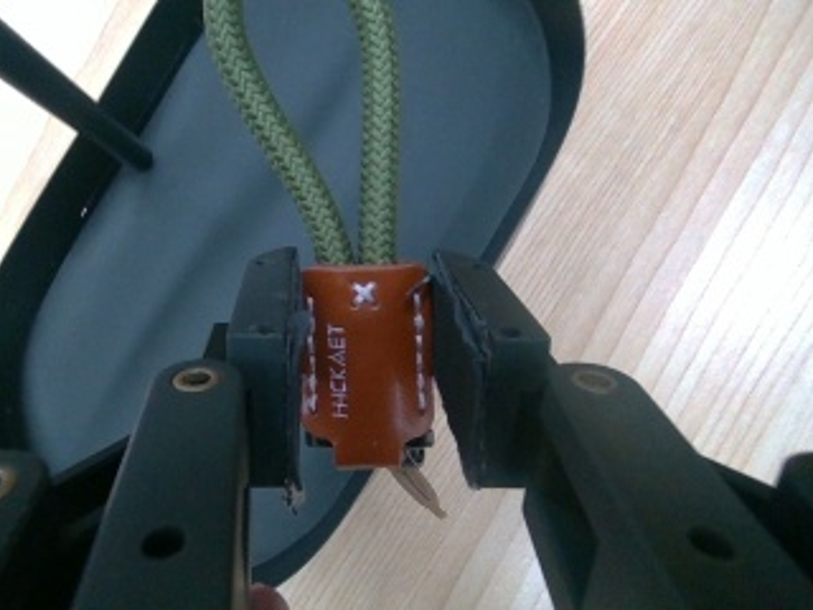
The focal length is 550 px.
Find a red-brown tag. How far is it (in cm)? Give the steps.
Pixel: (369, 407)
Edge pixels: (368, 265), (368, 466)
Size in the image = 466 - 265 = 201 px
Physical size ~ 3.7 cm
Distance = focal length * physical size / size in the image = 550 * 3.7 / 201 = 10.1 cm
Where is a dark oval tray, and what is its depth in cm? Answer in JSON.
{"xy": [110, 293], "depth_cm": 23.0}
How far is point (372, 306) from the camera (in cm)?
10.0
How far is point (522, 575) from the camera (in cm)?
21.5
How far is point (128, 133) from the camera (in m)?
0.208
